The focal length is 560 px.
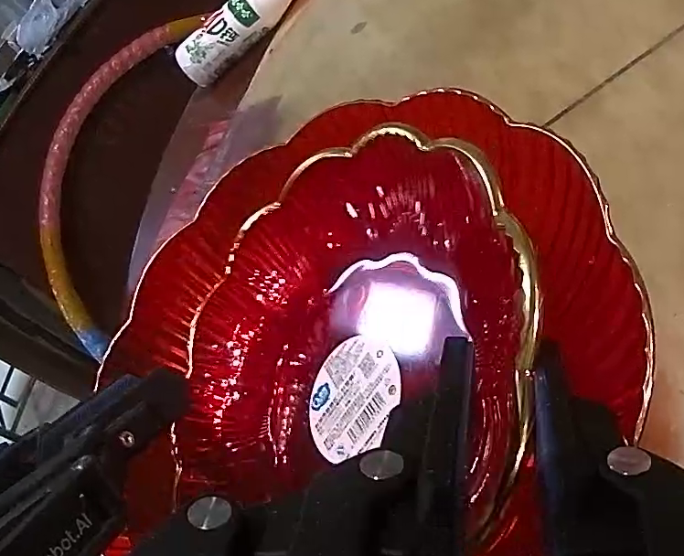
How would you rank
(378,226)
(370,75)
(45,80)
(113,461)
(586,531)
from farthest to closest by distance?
(45,80)
(370,75)
(378,226)
(113,461)
(586,531)

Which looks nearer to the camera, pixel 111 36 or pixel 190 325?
pixel 190 325

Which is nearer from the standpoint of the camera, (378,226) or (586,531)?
(586,531)

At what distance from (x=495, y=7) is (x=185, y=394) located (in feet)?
0.92

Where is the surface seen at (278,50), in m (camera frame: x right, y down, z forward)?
(-0.065, -0.199, 0.477)

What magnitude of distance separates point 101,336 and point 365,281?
0.98 m

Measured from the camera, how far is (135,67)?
1.08 metres

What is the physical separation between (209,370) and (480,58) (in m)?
0.22

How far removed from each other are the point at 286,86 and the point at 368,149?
25.2 centimetres

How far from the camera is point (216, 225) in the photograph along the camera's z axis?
22.4 cm

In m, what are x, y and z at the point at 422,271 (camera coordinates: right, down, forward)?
(0.024, -0.002, 0.170)

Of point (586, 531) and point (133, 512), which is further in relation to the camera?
point (133, 512)

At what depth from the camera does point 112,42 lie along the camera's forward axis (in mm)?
1071

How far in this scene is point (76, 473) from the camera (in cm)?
12.1

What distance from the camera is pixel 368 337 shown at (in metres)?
0.18

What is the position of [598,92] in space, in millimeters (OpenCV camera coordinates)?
(118, -87, 233)

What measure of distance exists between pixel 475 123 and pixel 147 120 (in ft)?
3.64

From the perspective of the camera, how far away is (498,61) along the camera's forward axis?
284 mm

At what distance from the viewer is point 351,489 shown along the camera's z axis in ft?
0.26

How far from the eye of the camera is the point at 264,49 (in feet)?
1.63

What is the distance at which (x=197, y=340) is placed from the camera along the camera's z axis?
0.731 ft

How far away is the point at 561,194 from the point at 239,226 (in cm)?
13.2

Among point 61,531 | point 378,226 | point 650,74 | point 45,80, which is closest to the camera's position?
point 61,531
